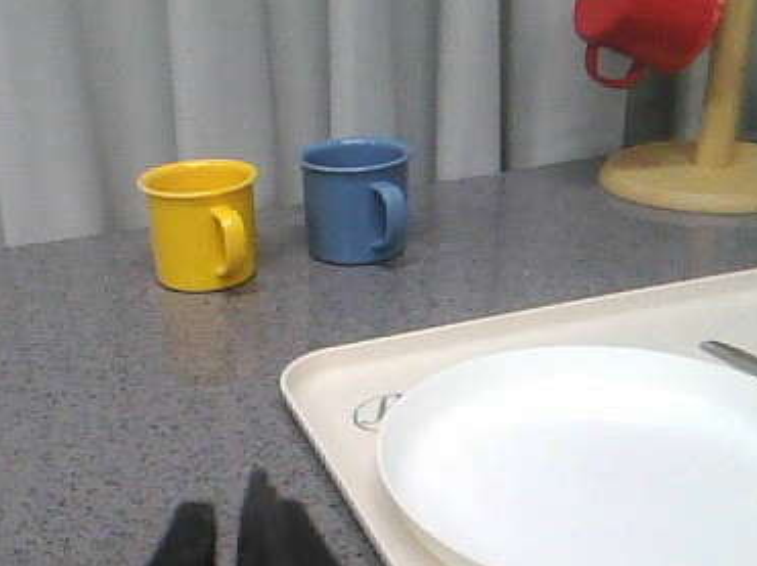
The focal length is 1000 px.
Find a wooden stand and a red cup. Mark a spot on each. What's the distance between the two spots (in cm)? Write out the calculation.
Wooden stand: pixel (715, 174), depth ≈ 73.2 cm
Red cup: pixel (649, 3), depth ≈ 65.0 cm
Gap across the image ≈ 12.6 cm
Depth gap = 73.2 - 65.0 = 8.2 cm
Straight-line distance = sqrt(gap across the image^2 + depth gap^2) = sqrt(12.6^2 + 8.2^2) = 15.0 cm
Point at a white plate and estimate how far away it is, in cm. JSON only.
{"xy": [637, 491], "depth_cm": 40.4}
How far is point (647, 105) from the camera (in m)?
0.85
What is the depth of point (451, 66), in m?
0.78
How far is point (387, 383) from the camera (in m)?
0.51
